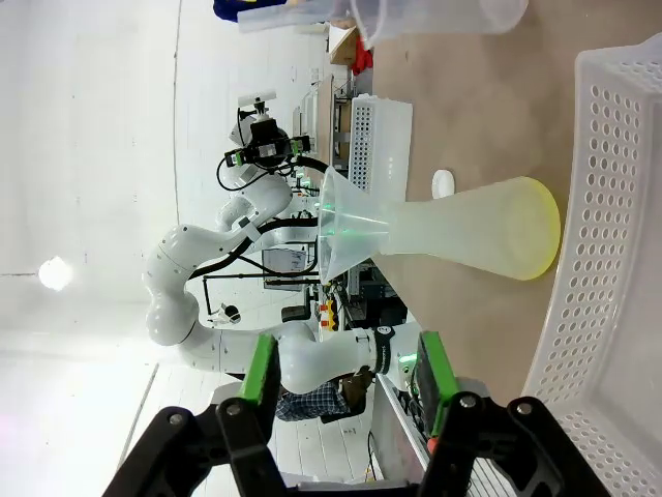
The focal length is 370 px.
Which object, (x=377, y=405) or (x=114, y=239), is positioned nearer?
(x=377, y=405)

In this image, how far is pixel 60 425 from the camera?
93.95 inches

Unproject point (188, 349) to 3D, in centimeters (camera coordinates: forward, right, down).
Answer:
(80.7, -33.3, 21.6)

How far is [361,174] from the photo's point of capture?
89.7 centimetres

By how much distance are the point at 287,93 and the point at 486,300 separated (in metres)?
3.867

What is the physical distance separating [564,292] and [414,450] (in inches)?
32.10

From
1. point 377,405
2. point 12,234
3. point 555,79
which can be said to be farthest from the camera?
point 12,234

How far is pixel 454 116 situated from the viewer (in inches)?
20.05

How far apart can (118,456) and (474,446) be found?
316.9 cm

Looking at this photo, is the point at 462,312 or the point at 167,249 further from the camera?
the point at 167,249

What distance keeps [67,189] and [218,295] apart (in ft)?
7.226

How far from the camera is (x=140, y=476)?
7.1 cm

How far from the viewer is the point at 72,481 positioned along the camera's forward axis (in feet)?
6.438

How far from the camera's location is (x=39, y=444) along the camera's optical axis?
2141mm

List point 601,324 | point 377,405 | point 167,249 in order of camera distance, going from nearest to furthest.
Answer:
point 601,324 → point 167,249 → point 377,405

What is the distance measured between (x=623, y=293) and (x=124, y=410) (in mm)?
3463

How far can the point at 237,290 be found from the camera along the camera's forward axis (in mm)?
4299

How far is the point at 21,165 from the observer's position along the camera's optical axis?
10.399ft

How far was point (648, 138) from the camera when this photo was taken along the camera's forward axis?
196 millimetres

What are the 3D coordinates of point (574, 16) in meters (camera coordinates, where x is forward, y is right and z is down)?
(0.245, 0.224, -0.223)

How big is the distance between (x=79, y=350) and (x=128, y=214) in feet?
5.253

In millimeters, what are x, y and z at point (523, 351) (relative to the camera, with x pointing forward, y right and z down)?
(370, 211, 106)

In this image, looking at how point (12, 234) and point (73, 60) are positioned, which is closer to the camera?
point (73, 60)
